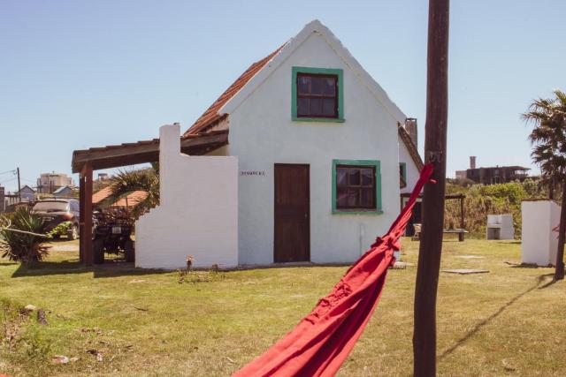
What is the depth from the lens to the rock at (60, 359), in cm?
576.4
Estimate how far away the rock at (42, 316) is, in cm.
746.5
